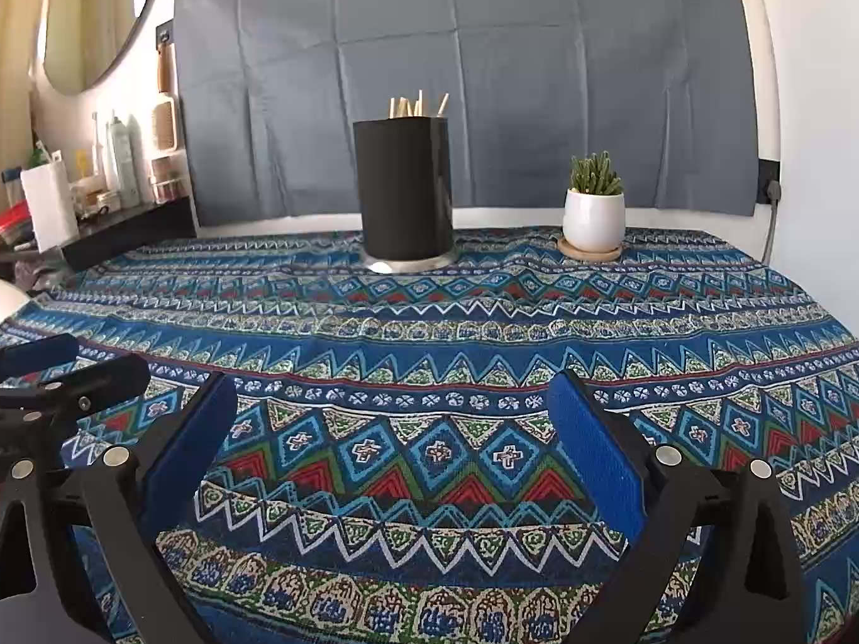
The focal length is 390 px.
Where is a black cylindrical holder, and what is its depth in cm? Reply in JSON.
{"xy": [404, 166], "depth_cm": 38.9}
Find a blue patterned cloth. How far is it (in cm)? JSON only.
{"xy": [393, 492], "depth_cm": 15.4}
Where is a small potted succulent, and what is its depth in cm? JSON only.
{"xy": [595, 203], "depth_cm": 37.9}
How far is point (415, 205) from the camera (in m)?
0.402
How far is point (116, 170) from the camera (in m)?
0.739
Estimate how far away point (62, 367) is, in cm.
25.5
